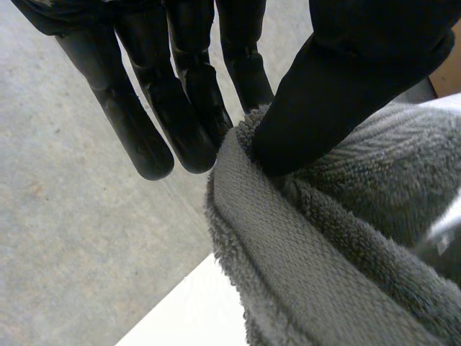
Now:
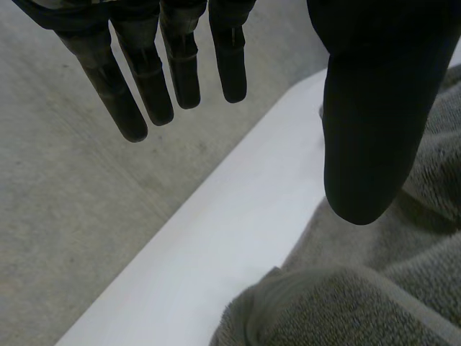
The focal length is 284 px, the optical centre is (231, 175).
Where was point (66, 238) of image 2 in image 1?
[134, 254]
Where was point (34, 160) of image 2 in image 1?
[116, 187]
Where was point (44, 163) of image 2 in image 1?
[123, 190]
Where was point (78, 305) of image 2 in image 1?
[138, 312]
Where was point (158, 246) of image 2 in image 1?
[208, 272]
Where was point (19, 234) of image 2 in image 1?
[100, 248]
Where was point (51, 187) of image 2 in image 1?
[126, 210]
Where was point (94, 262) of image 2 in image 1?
[153, 277]
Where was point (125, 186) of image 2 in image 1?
[185, 213]
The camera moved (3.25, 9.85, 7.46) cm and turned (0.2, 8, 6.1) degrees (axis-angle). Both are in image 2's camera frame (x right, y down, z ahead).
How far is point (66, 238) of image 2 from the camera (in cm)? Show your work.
Same point in image 1: (134, 254)
Lens distortion: small
With the camera's turn undone = (134, 254) rotated by (-0.2, -8, -6.1) degrees = (97, 272)
Disparity in y = 272 − 238 = 34 px
Pixels from centre = 272 − 175 = 97 px
Depth = (focal length × move down − pixels from centre × move ahead) ÷ disparity = (284 × 9.85 − 97 × 7.46) ÷ 34 = (2797.4 − 723.62) ÷ 34 = 2073.78 ÷ 34 = 61.0 cm
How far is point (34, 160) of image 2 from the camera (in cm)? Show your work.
Same point in image 1: (116, 187)
Lens distortion: small
With the camera's turn undone = (116, 187) rotated by (-0.2, -8, -6.1) degrees = (69, 204)
Disparity in y = 204 − 160 = 44 px
Pixels from centre = 204 − 175 = 29 px
Depth = (focal length × move down − pixels from centre × move ahead) ÷ disparity = (284 × 9.85 − 29 × 7.46) ÷ 44 = (2797.4 − 216.34) ÷ 44 = 2581.06 ÷ 44 = 58.7 cm
